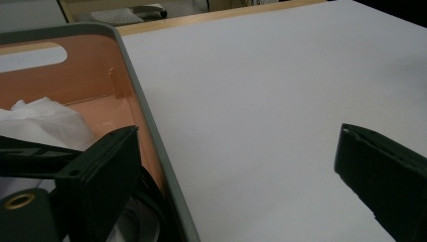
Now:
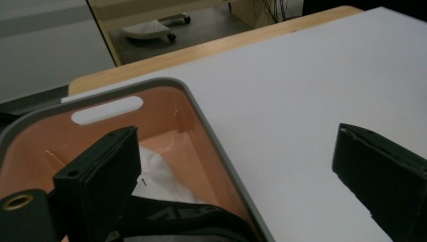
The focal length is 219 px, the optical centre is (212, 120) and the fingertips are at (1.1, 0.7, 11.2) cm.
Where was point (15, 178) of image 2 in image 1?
out of view
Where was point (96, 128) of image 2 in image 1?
[6, 80]
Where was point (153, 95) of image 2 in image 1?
[80, 45]
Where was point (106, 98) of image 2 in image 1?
[12, 39]
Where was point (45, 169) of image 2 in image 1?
out of view
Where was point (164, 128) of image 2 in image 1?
[98, 91]
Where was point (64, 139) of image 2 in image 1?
out of view
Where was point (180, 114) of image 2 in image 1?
[116, 74]
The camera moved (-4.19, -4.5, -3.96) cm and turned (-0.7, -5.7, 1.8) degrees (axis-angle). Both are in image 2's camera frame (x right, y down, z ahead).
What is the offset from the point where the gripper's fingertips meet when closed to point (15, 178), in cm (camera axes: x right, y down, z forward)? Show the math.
Match in image 1: out of view, so can't triangulate
Depth by eye: about 20.9 cm
Right of the camera: about -19.0 cm
Down from the camera: about 5.6 cm
From the fingertips = (right, down, depth) - fingertips = (-19.0, 5.6, 20.9) - (1.1, 0.7, 11.2) = (-20.1, 4.9, 9.7) cm
Between the fingers? no
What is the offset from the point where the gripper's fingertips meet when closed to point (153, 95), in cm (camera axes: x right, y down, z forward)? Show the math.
Match in image 1: (80, 45)
Lens distortion: small
Without the rotation = (80, 45) rotated by (0.7, 5.7, -1.8) degrees = (105, 50)
Shift in x = 105 - 153 = -48 px
Pixels from centre = 105 - 212 = -107 px
Depth = (focal length * move right - pixels from centre * move ahead) / shift = (219 * (-4.19) - (-107) * (-3.96)) / (-48) = (-917.61 - 423.72) / (-48) = -1341.33 / (-48) = 27.9 cm
Right of the camera = (x - centre x) * depth / focal length = (153 - 212) * 27.9 / 219 = -7.5 cm
Down from the camera = (y - centre y) * depth / focal length = (95 - 120) * 27.9 / 219 = -3.2 cm
From the fingertips = (right, down, depth) - fingertips = (-7.5, -3.2, 27.9) - (1.1, 0.7, 11.2) = (-8.6, -3.9, 16.7) cm
Between the fingers? no
